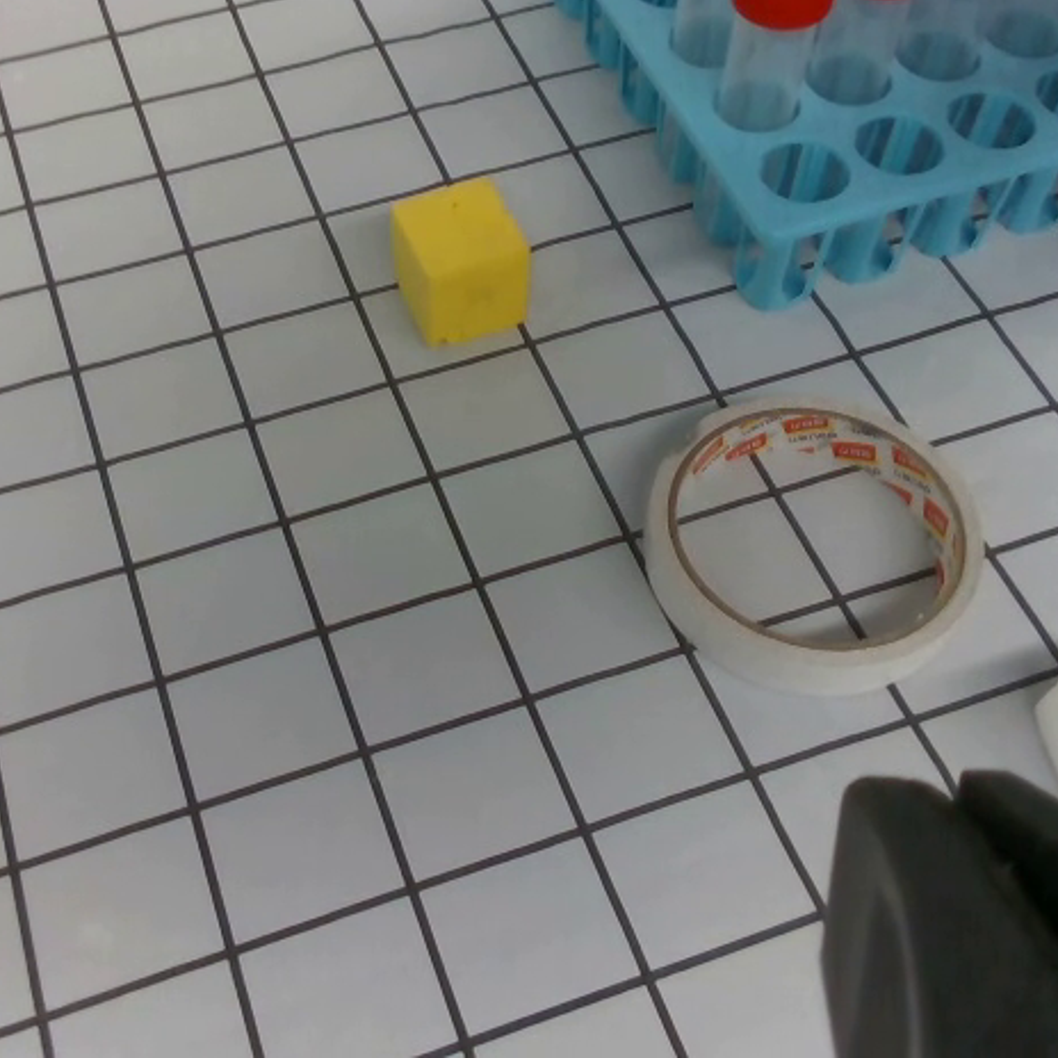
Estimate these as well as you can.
Q1. A horizontal scan of the image sees the tape roll before the yellow cube seen at (461, 249). At which edge, right or left, does the scan finish?
A1. left

Q2. From the camera's view, the space between the tape roll and the yellow cube seen at (461, 249) lies on which side of the tape roll, right or left?
A2. left

Q3. Someone mistakenly called the bigger of these two the smaller one. Which did they call smaller, the tape roll or the yellow cube seen at (461, 249)?
A3. the tape roll

Q4. Measuring in pixels up from the bottom edge of the photo, is the tape roll at a lesser height than the yellow cube seen at (461, 249)?
A4. yes

